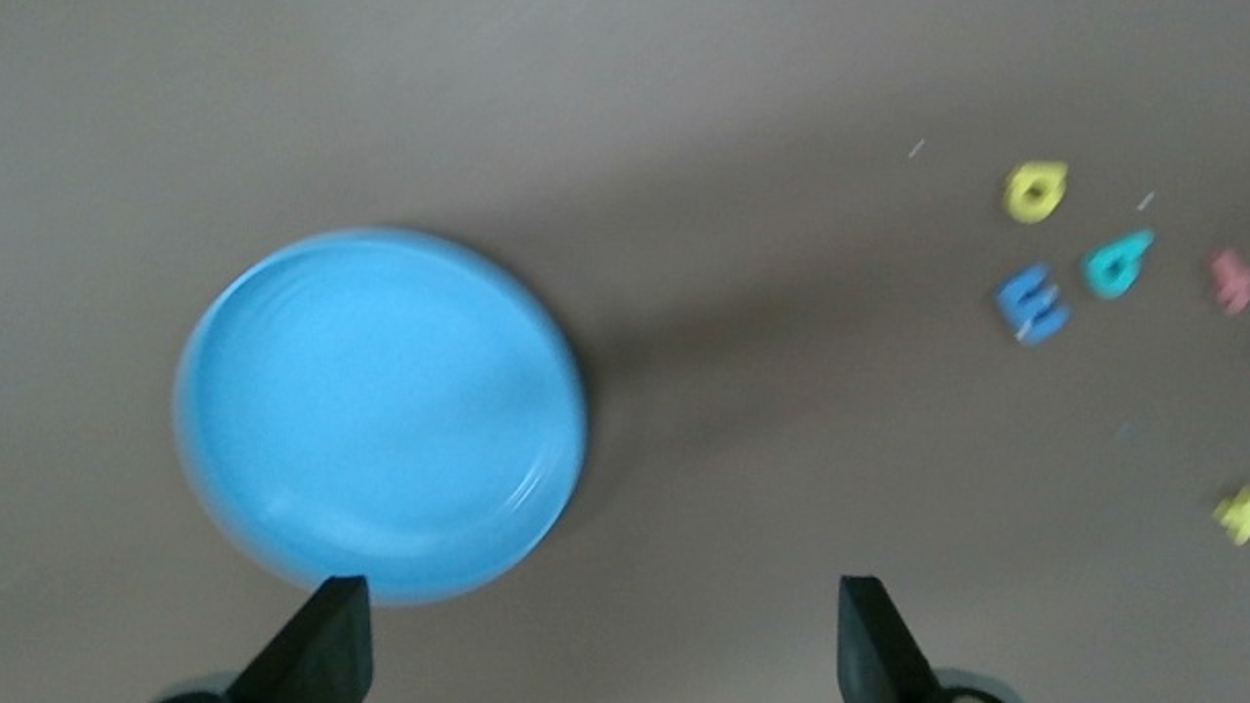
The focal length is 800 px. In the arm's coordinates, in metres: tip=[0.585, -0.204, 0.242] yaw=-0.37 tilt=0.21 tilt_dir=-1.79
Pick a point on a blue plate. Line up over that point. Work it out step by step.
Blue plate: at (383, 405)
Where the gripper would land: (618, 272)
Error right in the image ~ -0.124 m
Error up in the image ~ -0.065 m
Image right, in the arm's axes = (cos(yaw), sin(yaw)) = (cos(-0.37), sin(-0.37)) = (0.932, -0.362)
Image up, in the arm's axes = (-sin(yaw), cos(yaw)) = (0.362, 0.932)
Move = error right * image right + error up * image up = -0.124 * (0.932, -0.362) + (-0.065) * (0.362, 0.932) = (-0.139, -0.016) m
New position = tip + move = (0.585, -0.204) + (-0.139, -0.016) = (0.446, -0.220) m
Distance to move = sqrt((-0.139)**2 + (-0.016)**2) = 0.140 m
Lined up already (within 0.02 m)? 0.140 >= 0.02, so no
